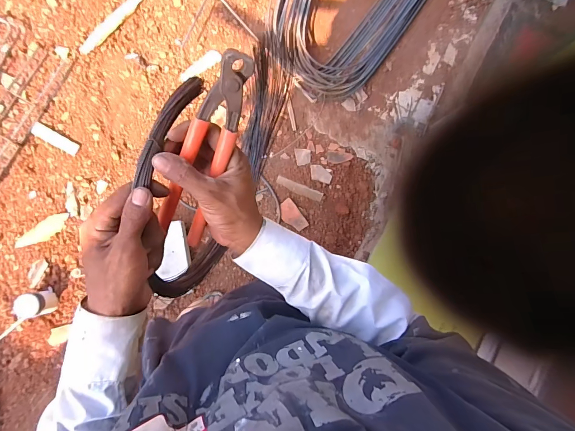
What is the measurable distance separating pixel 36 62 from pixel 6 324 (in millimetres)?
1159

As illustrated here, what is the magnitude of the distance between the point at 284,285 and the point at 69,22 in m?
1.811

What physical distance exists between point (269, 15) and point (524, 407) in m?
1.649

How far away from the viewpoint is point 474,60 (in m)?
1.596

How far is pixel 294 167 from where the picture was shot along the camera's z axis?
155.3 cm

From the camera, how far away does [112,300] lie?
0.304 m

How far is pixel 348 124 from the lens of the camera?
1.551 meters

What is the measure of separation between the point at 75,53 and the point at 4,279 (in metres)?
1.043

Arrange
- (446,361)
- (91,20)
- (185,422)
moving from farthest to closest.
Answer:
(91,20)
(446,361)
(185,422)

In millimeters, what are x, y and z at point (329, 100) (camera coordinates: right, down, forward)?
(197, -534, 1544)

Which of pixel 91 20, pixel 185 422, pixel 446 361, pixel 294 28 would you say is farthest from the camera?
pixel 91 20

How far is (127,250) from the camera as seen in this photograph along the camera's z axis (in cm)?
29.8

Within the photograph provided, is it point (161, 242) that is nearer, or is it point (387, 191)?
point (161, 242)

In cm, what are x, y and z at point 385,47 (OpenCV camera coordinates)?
(47.0, -79.9, 157.4)

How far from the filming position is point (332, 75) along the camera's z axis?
59.34 inches

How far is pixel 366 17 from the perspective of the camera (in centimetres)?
159.3

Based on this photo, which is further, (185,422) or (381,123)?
(381,123)

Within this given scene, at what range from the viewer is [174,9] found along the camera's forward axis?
1571 millimetres

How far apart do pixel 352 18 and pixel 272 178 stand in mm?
874

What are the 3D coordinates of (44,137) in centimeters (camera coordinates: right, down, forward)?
(-106.1, -34.1, 147.5)

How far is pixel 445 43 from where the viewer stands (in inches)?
63.84

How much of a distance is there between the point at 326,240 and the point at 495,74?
3.674 ft

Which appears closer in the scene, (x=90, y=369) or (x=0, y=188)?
(x=90, y=369)
